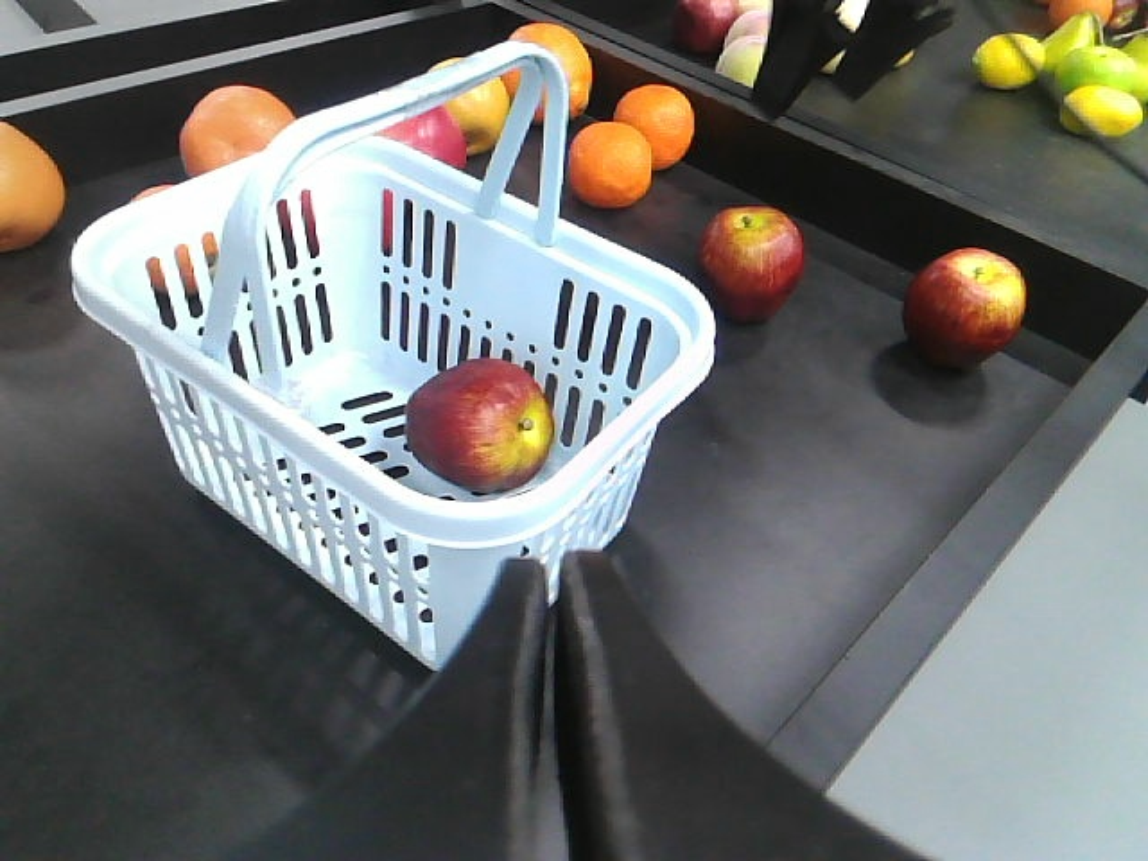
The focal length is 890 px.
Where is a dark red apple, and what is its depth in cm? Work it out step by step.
Position in the image: (962, 309)
Edge pixels: (964, 248), (964, 368)
Size in the image = 368 - 248 = 120 px
True size ≈ 8.2 cm
Depth = focal length * true size / size in the image = 890 * 8.2 / 120 = 60.8 cm
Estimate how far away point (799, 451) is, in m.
0.581
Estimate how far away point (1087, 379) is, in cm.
52.1
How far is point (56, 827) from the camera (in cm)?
37.6
